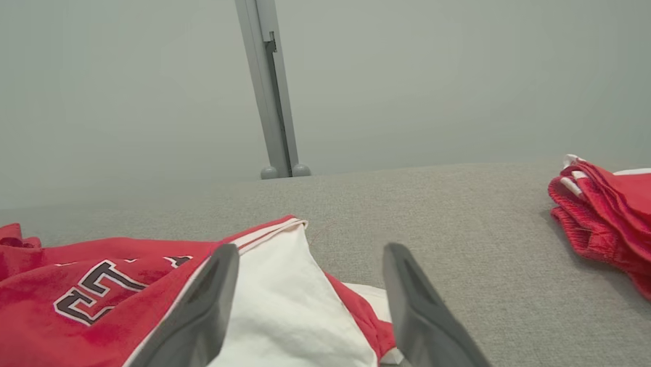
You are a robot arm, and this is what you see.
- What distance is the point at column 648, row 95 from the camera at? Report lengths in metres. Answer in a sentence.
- The distance between the lens and the point at column 648, row 95 is 0.693 meters.
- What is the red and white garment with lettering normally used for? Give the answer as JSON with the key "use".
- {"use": "wearing as clothing"}
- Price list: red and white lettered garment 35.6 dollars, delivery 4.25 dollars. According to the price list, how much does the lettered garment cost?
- The lettered garment costs 35.6 dollars.
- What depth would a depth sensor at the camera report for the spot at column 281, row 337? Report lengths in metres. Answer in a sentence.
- Seen from the camera, the spot at column 281, row 337 lies at a depth of 0.179 meters.
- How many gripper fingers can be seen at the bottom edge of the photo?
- Two fingers
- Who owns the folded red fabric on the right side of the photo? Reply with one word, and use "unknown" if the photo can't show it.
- Unknown
